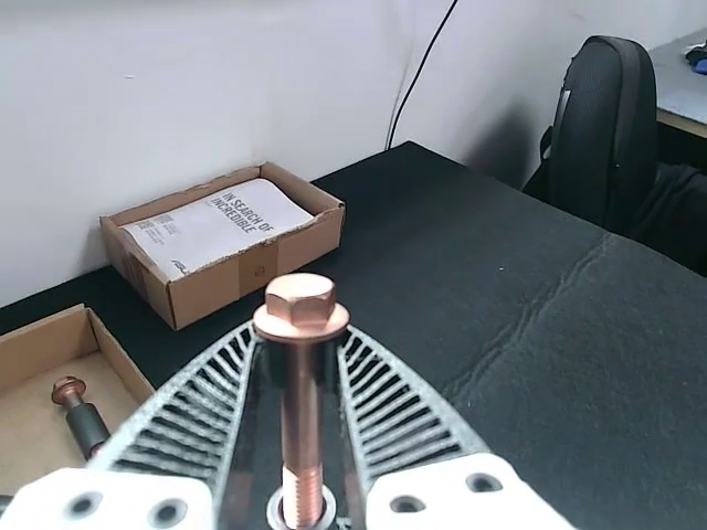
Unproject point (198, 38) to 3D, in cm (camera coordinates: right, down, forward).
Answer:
(-12.9, -19.5, 44.7)

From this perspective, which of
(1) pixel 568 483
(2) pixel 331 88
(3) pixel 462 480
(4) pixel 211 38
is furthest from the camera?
(2) pixel 331 88

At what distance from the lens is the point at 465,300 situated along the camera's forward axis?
496 mm

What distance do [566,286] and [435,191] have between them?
0.218 metres

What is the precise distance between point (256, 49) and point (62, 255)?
0.874 ft

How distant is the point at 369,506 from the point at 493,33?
2.834 feet

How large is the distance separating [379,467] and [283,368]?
4.3 centimetres

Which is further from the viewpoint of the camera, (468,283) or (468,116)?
(468,116)

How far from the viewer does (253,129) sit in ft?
1.780

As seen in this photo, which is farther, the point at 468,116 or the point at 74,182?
the point at 468,116

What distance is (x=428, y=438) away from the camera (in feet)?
0.290

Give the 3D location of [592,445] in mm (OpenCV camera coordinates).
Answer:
(185, 140, 376)

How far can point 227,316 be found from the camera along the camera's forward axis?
0.428 metres

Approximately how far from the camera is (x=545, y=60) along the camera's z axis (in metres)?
0.991

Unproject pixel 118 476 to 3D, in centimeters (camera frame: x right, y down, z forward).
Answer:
(-3.4, 3.3, 7.5)

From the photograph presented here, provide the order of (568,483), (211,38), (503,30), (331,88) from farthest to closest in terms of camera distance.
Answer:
(503,30) → (331,88) → (211,38) → (568,483)

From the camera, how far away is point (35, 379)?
34.7 cm

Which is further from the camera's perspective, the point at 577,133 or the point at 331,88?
the point at 577,133

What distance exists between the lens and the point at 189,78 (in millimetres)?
459

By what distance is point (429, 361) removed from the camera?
0.421 m

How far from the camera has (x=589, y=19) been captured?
3.430 feet

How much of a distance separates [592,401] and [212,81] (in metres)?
0.439

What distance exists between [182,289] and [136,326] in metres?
0.050
